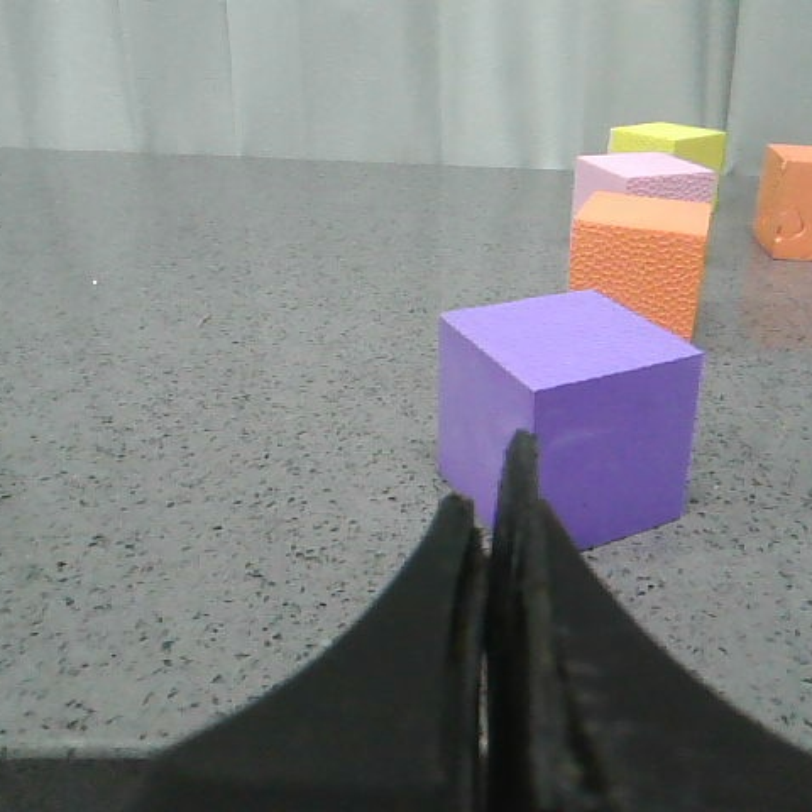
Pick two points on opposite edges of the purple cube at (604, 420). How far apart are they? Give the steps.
Physical size: about 8.2 cm
Endpoints: (439, 417), (696, 422)
Apparent size = sqrt((696 - 439)^2 + (422 - 417)^2) = 257 px
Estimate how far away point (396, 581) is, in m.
0.09
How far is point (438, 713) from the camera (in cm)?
6.2
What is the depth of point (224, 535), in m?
0.25
